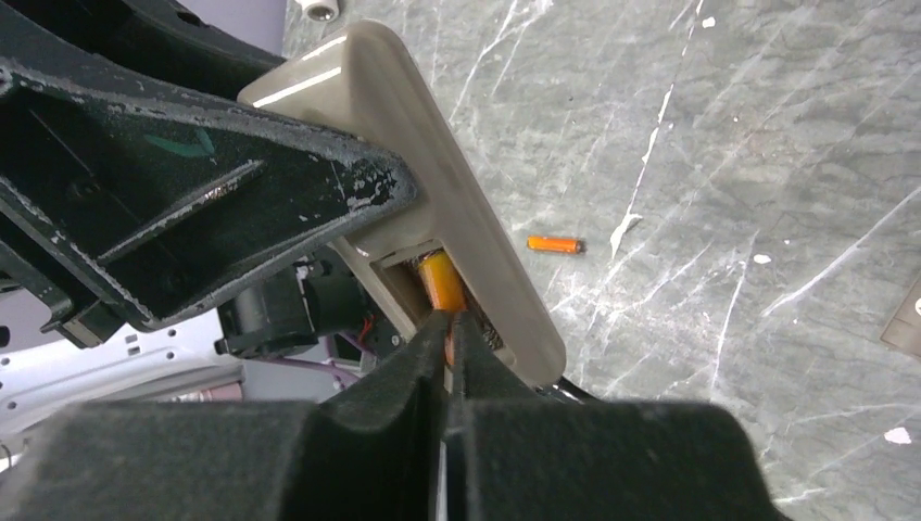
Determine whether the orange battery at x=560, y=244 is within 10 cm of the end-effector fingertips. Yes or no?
no

